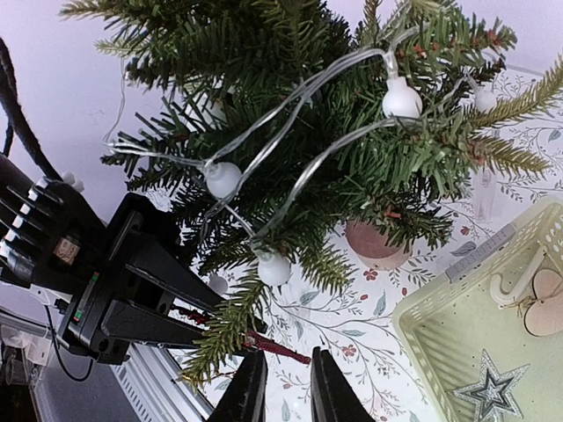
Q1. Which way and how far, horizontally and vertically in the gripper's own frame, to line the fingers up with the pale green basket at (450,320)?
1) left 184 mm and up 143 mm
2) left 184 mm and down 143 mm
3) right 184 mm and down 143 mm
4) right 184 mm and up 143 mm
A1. 3)

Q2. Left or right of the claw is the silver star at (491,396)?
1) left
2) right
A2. 2)

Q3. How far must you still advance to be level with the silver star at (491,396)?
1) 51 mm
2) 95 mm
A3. 1)

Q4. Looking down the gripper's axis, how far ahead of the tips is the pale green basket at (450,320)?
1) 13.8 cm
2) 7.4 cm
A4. 1)

